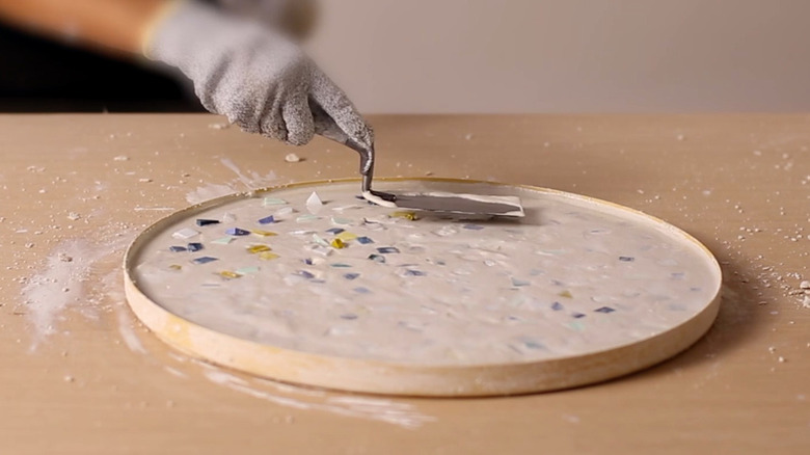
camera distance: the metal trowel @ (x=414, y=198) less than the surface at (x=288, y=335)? nope
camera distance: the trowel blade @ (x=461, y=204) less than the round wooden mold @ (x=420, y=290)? nope
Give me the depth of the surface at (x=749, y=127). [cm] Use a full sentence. The z-distance from the camera to the surface at (x=749, y=127) is 174.3 cm.
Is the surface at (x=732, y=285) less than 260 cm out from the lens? yep
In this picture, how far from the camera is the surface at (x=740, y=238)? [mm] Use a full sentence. The z-distance from the camera to the surface at (x=740, y=238) is 1382 mm.
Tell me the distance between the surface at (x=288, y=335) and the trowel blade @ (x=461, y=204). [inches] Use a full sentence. A straight line from the surface at (x=288, y=335) to the trowel blade @ (x=461, y=204) would be 12.4 in long.
